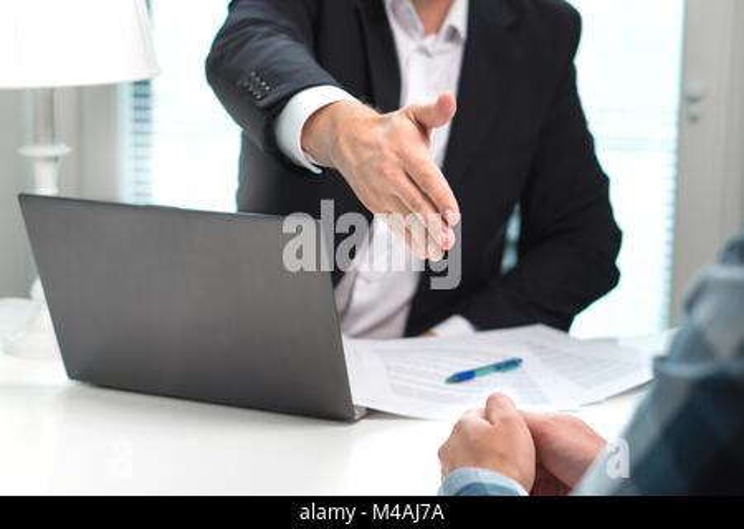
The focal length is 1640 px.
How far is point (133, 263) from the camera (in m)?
1.696
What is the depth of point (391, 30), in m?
2.154
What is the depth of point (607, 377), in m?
1.802
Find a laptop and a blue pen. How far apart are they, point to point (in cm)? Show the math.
Laptop: pixel (189, 308), depth ≈ 168.5 cm
Blue pen: pixel (485, 371), depth ≈ 179.7 cm
Offset in the image plane ≈ 32.1 cm
Depth offset = 179.7 − 168.5 = 11.2 cm
Distance = √(offset in the image plane² + depth offset²) = √(32.1² + 11.2²) = 34.0 cm
